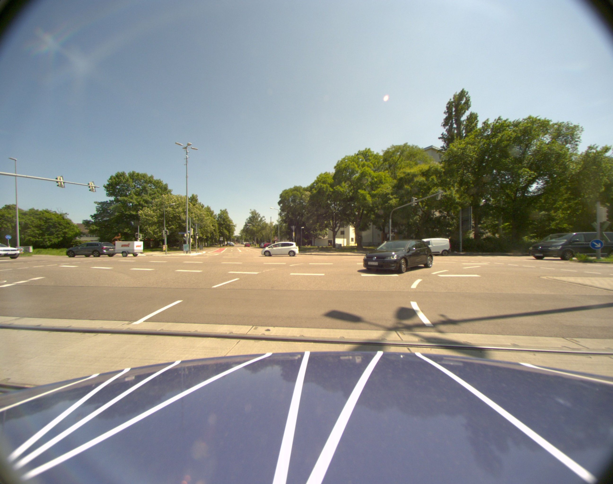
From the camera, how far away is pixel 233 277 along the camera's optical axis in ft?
30.5

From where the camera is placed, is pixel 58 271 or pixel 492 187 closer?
pixel 58 271

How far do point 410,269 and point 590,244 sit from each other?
12.9 meters

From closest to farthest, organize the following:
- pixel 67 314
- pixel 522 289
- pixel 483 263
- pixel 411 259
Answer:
pixel 67 314 → pixel 522 289 → pixel 411 259 → pixel 483 263

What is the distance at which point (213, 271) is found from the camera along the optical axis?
36.8 ft

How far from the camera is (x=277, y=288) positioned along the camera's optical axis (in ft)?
23.9

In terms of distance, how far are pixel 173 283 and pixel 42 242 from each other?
72.1m

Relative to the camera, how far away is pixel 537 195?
26.7m

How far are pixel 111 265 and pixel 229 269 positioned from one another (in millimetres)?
8553

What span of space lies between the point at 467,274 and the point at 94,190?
2806 cm

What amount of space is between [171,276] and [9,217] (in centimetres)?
7106

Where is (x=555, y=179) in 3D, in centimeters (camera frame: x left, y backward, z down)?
(-2585, -2243, -681)

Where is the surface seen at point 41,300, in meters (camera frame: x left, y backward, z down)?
(7.74, -6.26, 1.61)

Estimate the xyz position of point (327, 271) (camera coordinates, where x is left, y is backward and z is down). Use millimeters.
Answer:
(-1019, -10848, 1387)

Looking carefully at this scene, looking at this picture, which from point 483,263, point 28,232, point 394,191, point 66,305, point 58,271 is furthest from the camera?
point 28,232

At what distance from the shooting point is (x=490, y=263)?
13849mm

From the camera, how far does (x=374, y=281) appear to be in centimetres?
837

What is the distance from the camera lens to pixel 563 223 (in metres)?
30.3

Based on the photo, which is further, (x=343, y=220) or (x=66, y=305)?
(x=343, y=220)

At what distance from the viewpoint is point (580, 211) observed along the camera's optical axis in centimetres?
2770

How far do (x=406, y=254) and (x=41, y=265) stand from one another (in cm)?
2288

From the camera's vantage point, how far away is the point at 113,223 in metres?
52.5

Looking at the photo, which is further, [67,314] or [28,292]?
[28,292]
